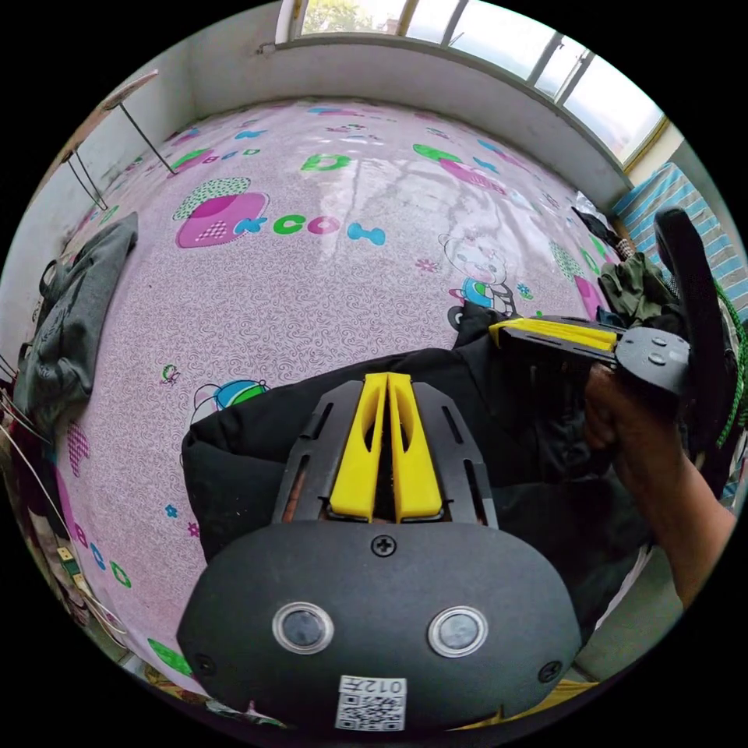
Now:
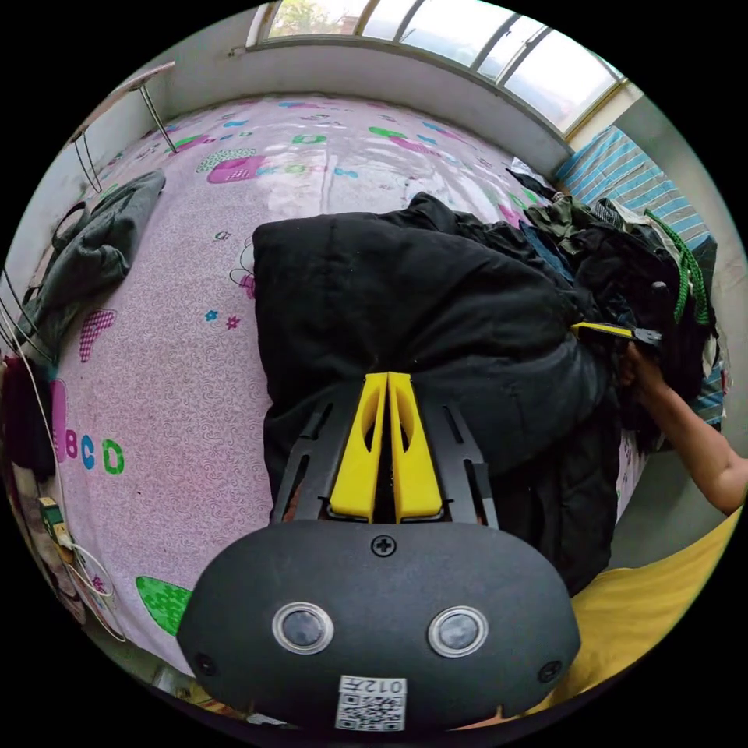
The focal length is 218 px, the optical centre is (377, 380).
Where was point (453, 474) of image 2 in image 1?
on the gripper
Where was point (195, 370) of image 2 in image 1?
[174, 560]
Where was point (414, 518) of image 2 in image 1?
on the gripper
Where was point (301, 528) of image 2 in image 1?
on the gripper
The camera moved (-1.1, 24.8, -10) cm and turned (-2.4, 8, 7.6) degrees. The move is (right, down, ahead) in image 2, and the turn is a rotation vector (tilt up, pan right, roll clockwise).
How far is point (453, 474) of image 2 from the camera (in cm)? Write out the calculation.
Match in image 1: it moves with the camera, so can't triangulate
Depth ≈ 7.0 cm
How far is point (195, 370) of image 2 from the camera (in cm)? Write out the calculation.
Match in image 1: (174, 560)
Lens distortion: too large to triangulate
Depth ≈ 20.4 cm
